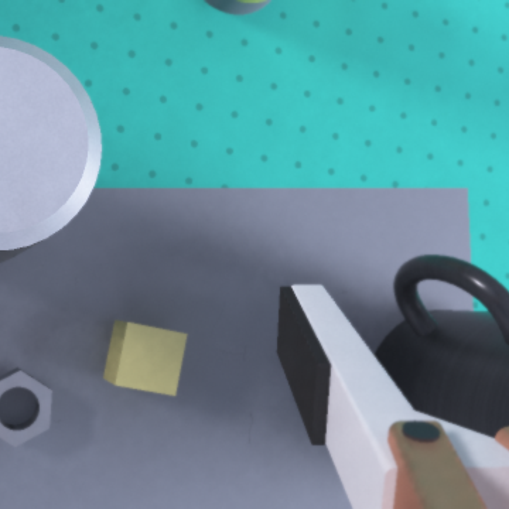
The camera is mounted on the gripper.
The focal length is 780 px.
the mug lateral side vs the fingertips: Right.
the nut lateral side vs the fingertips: Left.
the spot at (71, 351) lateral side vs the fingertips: Left.
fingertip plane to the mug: 106 mm.
